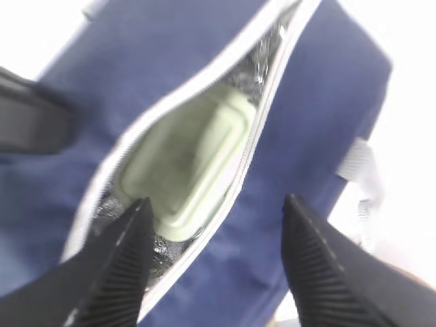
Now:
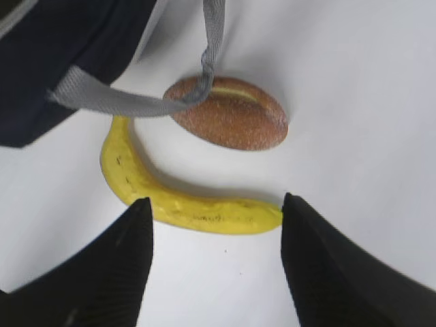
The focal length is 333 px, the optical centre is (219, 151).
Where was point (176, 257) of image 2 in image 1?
out of view
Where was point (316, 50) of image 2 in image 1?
out of view
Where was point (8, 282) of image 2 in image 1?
out of view
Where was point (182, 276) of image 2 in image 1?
out of view
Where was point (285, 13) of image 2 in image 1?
out of view
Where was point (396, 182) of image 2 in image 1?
out of view
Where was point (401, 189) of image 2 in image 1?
out of view
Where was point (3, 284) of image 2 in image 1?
out of view
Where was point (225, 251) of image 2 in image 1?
out of view
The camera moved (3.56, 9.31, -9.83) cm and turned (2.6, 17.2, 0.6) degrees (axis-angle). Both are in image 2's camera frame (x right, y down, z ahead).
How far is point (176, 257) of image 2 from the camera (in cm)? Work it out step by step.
Same point in image 1: out of view, so can't triangulate
Depth ≈ 36.4 cm
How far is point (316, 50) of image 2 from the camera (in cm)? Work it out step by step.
Same point in image 1: out of view, so can't triangulate
Depth ≈ 36.6 cm
